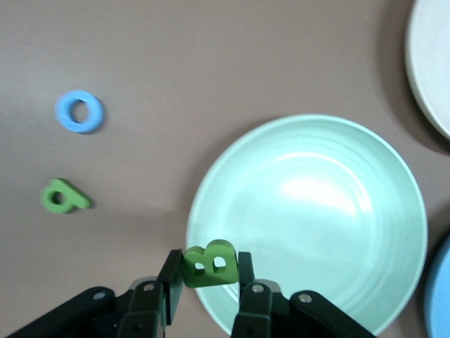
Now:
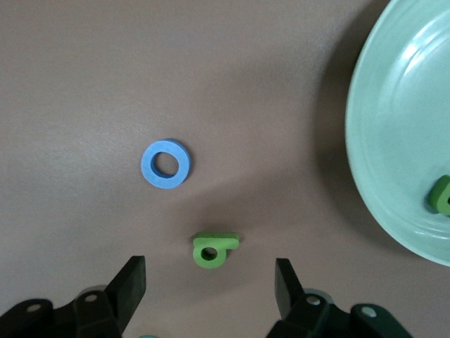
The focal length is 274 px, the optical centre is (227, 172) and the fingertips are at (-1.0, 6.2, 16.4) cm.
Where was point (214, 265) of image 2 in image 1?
[53, 210]
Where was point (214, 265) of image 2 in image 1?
[52, 209]
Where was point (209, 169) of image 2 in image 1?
[109, 138]
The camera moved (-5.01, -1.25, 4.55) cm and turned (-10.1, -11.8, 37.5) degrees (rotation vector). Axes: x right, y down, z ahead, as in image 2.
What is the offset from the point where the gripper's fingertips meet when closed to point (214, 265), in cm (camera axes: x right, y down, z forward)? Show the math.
Same point in image 1: (53, 210)
Lens distortion: small
Corrected for the turn = (53, 210) rotated by (10.1, 11.8, -37.5) degrees = (161, 233)
Parallax in x = 161 - 214 = -53 px
Pixels from centre = 161 - 227 = -66 px
Depth = (focal length * move right - pixels from centre * move ahead) / parallax = (274 * (-5.01) - (-66) * 4.55) / (-53) = (-1372.74 - (-300.3)) / (-53) = -1072.44 / (-53) = 20.2 cm
Right of the camera = (x - centre x) * depth / focal length = (214 - 227) * 20.2 / 274 = -1.0 cm
Down from the camera = (y - centre y) * depth / focal length = (265 - 172) * 20.2 / 274 = 6.9 cm
Offset = (right, down, depth) - fingertips = (-1.0, 6.9, 20.2) - (-1.0, 6.2, 16.4) = (0.0, 0.7, 3.8) cm
If I closed now, would that point be between the fingertips? no
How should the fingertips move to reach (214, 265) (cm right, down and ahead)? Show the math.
Same point in image 1: (52, 209)
Lens distortion: small
Corrected for the turn = (52, 209) rotated by (10.1, 11.8, -37.5) degrees = (160, 233)
Parallax in x = 160 - 214 = -54 px
Pixels from centre = 160 - 227 = -67 px
Depth = (focal length * move right - pixels from centre * move ahead) / parallax = (274 * (-5.01) - (-67) * 4.55) / (-54) = (-1372.74 - (-304.85)) / (-54) = -1067.89 / (-54) = 19.8 cm
Right of the camera = (x - centre x) * depth / focal length = (214 - 227) * 19.8 / 274 = -0.9 cm
Down from the camera = (y - centre y) * depth / focal length = (265 - 172) * 19.8 / 274 = 6.7 cm
Offset = (right, down, depth) - fingertips = (-0.9, 6.7, 19.8) - (-1.0, 6.2, 16.4) = (0.1, 0.5, 3.4) cm
If I closed now, would that point be between the fingertips? no
